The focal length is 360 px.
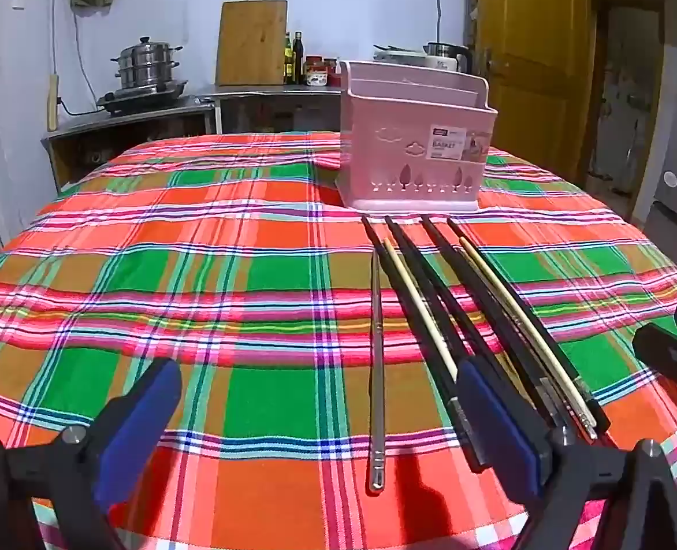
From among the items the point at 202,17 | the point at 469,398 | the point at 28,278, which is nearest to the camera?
the point at 469,398

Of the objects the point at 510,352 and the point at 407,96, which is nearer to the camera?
the point at 510,352

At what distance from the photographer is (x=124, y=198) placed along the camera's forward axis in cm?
33.7

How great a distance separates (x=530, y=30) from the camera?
125.6 cm

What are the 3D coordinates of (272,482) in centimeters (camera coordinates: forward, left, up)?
(12.4, 2.5, -8.4)

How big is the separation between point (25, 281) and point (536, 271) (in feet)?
1.389

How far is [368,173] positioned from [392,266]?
4.29 inches

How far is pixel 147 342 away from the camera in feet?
0.580

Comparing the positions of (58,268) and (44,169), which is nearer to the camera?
(58,268)

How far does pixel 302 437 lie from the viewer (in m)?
0.145

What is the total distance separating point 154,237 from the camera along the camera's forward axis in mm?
268

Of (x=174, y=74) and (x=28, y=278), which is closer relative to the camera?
(x=28, y=278)

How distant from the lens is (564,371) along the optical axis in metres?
0.171

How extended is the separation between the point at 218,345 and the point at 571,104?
220.0 cm

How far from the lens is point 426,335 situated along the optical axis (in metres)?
0.198

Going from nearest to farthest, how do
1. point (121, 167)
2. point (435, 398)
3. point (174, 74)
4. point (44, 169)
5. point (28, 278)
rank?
point (435, 398), point (28, 278), point (121, 167), point (44, 169), point (174, 74)

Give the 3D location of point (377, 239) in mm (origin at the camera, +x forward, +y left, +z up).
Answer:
(286, -32, 29)

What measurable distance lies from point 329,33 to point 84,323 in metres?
1.746

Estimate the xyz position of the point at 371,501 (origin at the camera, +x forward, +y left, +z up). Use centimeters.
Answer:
(12.0, -1.4, -9.0)

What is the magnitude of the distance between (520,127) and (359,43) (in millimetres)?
921

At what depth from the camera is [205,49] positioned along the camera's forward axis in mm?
1356

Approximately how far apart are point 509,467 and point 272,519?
0.298 feet

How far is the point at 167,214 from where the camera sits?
309 mm
